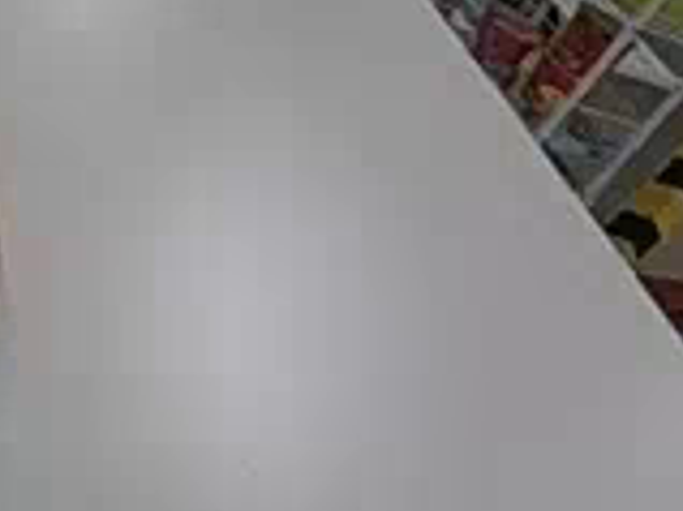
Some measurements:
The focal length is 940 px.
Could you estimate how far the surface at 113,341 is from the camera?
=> 0.297 m, roughly.
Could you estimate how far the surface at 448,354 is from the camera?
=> 0.391 m, roughly.
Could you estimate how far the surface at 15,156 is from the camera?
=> 0.335 m, roughly.
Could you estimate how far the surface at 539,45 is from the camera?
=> 1.883 m, roughly.
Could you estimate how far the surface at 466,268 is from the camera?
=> 0.447 m, roughly.
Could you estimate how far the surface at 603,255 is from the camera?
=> 0.535 m, roughly.
